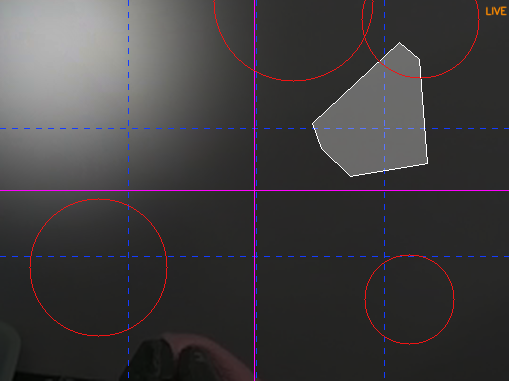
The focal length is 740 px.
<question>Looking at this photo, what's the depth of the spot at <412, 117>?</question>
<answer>79.4 cm</answer>
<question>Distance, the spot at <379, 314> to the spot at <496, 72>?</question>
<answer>33.2 cm</answer>
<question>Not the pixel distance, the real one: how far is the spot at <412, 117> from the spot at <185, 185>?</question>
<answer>24.7 cm</answer>
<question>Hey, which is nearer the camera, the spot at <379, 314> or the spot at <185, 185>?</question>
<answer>the spot at <185, 185></answer>
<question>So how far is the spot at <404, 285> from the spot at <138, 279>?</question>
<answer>33.0 cm</answer>
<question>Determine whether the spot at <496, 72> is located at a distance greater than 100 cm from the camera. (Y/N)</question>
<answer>N</answer>
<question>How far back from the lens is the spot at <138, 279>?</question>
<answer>85.3 cm</answer>
